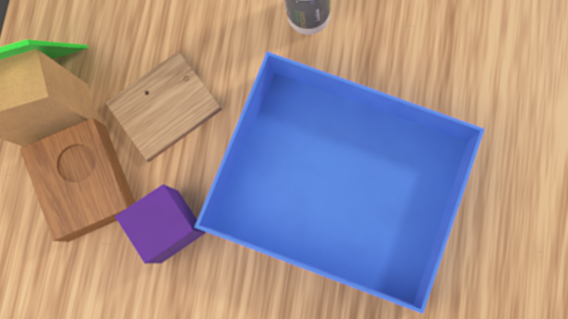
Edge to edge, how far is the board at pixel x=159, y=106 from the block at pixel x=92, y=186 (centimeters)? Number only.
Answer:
1.5
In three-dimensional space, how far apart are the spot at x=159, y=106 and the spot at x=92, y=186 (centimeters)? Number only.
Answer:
10.7
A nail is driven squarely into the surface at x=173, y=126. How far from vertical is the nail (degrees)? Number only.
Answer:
0
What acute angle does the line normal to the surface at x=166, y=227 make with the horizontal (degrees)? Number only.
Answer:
90
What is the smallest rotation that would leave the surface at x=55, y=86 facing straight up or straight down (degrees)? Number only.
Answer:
90
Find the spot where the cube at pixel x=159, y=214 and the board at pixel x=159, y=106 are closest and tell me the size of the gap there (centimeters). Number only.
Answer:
4.3
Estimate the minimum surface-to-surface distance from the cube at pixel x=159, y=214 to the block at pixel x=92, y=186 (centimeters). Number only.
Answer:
0.5
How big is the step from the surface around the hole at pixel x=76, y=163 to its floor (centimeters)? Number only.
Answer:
0.5
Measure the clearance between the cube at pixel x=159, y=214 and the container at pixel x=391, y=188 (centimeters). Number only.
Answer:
0.3
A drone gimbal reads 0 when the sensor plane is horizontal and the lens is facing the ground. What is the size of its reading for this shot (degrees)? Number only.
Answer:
11
